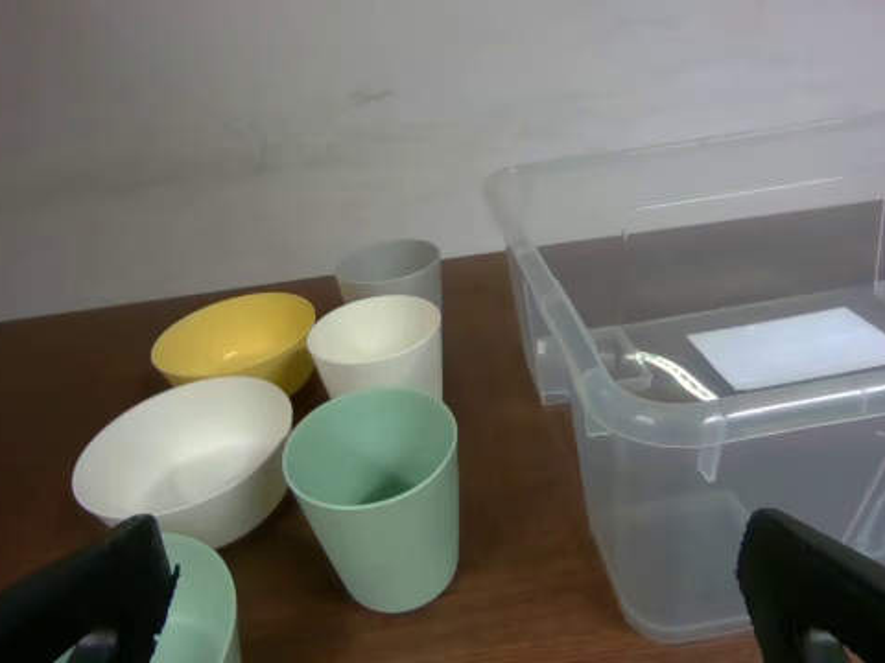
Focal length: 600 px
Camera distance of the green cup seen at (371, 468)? approx. 11.7 inches
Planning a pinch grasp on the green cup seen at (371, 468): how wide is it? approx. 2.4 inches
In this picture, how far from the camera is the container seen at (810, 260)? approx. 17.4 inches
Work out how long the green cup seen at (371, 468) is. approx. 3.8 inches
